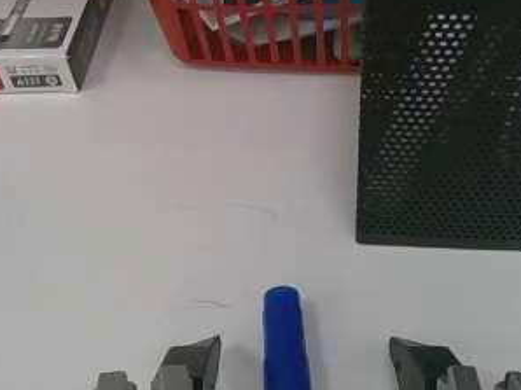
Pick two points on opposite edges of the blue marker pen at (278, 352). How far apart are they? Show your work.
Physical span ≈ 1.4 cm
Edge pixels: (262, 354), (306, 350)
Span in pixels = √((306 - 262)² + (354 - 350)²) = 44 px
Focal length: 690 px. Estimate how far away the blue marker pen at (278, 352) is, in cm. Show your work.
Distance = focal length · physical span / span in pixels = 690 · 1.4 / 44 = 22.0 cm
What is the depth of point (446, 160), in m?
0.23
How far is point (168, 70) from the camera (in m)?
0.34
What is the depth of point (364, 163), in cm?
23.0
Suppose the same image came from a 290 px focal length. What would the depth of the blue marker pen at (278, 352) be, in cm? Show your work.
Distance = focal length · physical span / span in pixels = 290 · 1.4 / 44 = 9.2 cm
